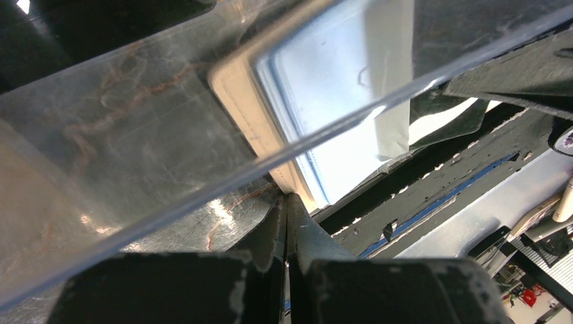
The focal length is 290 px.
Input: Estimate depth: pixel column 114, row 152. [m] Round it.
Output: 0.09 meters
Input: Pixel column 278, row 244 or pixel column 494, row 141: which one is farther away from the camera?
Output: pixel column 494, row 141
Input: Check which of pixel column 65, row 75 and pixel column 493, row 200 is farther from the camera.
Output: pixel column 493, row 200
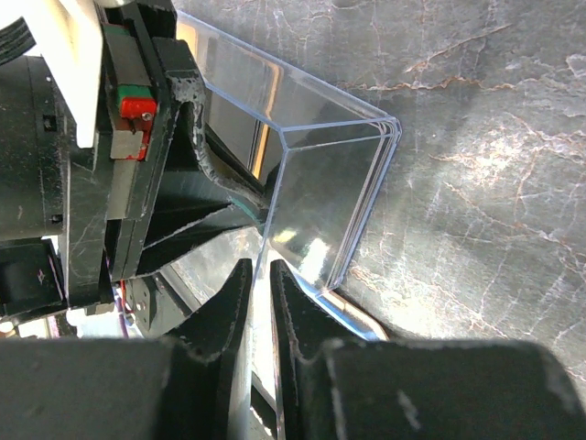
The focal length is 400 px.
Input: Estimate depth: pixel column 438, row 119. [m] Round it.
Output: 0.15 meters
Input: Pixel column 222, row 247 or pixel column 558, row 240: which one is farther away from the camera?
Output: pixel column 222, row 247
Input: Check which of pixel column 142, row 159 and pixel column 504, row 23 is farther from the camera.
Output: pixel column 504, row 23
